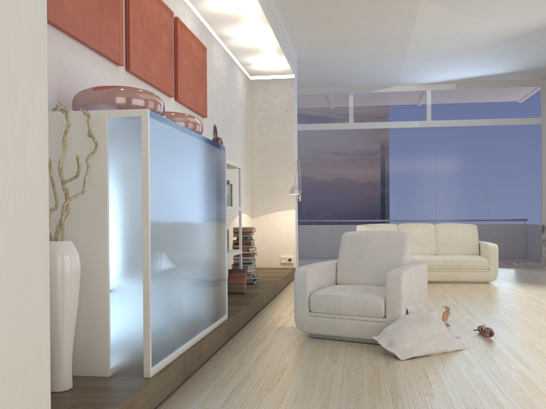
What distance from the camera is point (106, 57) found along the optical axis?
3.94 meters

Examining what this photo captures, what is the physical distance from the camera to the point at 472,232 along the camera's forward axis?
851cm

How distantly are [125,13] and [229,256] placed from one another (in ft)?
7.95

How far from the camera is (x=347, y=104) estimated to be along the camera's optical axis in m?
12.7

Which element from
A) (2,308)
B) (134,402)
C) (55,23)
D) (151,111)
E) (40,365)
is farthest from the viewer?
(55,23)

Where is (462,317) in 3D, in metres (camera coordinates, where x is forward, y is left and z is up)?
(5.34, -1.84, -1.10)

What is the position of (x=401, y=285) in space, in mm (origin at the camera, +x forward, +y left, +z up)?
(4155, -966, -606)

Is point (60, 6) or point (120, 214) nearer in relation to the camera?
point (120, 214)

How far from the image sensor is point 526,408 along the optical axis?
2.81 metres

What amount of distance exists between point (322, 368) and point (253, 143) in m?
5.82

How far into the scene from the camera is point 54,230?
299 centimetres

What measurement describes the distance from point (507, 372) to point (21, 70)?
10.4 ft

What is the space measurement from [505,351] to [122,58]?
352 cm

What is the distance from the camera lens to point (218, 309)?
4253 mm

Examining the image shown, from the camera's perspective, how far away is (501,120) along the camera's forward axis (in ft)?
35.6

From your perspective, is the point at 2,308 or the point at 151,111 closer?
the point at 2,308

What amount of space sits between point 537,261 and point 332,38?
6.10 meters

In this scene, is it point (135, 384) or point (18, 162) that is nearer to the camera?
point (18, 162)

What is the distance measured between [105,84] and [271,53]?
164 inches

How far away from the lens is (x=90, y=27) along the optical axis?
3.69 m

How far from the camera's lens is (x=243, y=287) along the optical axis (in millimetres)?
5985

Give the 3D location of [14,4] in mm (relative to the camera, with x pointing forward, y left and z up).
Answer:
(1777, 800, 621)

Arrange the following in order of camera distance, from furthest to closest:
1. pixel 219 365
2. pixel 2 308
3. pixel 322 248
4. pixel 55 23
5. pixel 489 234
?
1. pixel 322 248
2. pixel 489 234
3. pixel 219 365
4. pixel 55 23
5. pixel 2 308
